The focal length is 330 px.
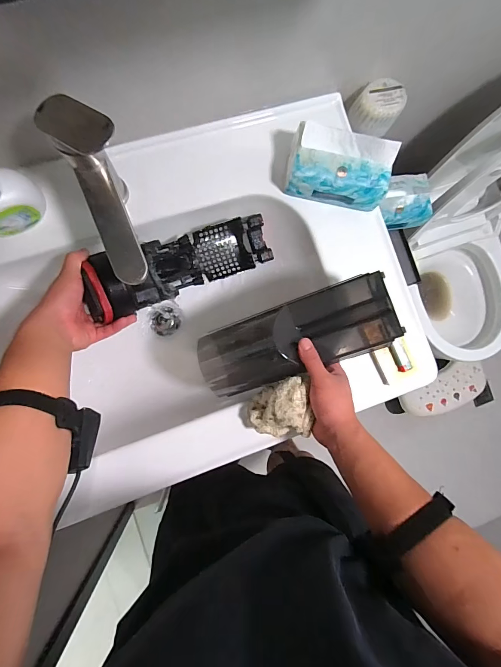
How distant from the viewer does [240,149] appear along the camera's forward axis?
53.4 cm

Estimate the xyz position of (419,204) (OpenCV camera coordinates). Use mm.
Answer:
(317, -243, 624)

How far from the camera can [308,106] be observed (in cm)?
54.1

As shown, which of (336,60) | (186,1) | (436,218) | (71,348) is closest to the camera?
(71,348)

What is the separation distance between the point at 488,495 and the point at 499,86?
1.589 meters

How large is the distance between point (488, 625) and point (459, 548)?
0.054m

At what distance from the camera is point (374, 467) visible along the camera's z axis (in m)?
0.374

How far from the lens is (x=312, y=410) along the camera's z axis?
0.439 m

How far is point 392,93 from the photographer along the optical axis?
1.829 feet

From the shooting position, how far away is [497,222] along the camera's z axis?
3.561ft

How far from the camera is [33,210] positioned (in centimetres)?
45.2

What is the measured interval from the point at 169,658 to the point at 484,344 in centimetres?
120.9

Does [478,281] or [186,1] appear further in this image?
[478,281]

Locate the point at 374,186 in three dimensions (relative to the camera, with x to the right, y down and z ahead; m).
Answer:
(0.183, -0.219, 0.494)

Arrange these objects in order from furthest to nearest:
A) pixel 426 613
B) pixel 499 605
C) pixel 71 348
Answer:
1. pixel 71 348
2. pixel 426 613
3. pixel 499 605

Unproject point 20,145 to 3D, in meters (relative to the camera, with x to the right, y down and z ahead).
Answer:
(-0.305, -0.250, 0.442)

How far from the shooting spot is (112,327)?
0.489 metres

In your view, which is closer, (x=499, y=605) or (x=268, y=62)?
(x=499, y=605)

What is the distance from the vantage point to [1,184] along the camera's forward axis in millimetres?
404

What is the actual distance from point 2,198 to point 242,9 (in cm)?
44.8

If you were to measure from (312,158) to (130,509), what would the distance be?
1311mm

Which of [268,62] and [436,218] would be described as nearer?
[268,62]
